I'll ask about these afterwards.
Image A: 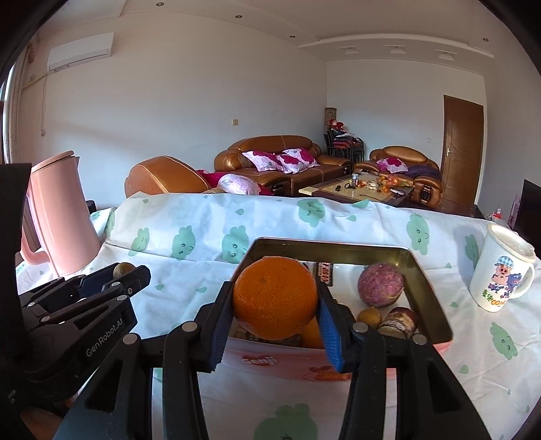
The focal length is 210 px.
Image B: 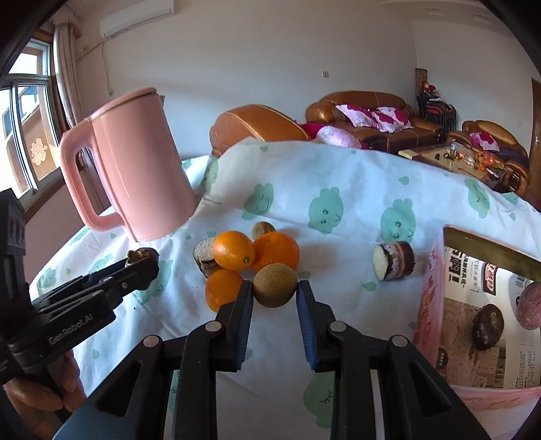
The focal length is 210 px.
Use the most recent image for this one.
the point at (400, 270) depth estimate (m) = 0.153
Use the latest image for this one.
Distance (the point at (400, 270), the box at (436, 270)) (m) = 0.034
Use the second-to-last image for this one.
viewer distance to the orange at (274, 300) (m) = 0.093
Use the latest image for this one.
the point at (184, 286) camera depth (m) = 0.196
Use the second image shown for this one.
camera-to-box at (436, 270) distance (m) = 0.124
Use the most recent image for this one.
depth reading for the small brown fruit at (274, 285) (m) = 0.102
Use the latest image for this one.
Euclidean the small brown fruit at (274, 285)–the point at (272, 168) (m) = 0.221
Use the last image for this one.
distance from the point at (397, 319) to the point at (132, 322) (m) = 0.244
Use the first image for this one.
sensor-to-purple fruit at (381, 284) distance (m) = 0.178
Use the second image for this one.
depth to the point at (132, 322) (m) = 0.158
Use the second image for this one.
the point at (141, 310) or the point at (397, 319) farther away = point at (141, 310)
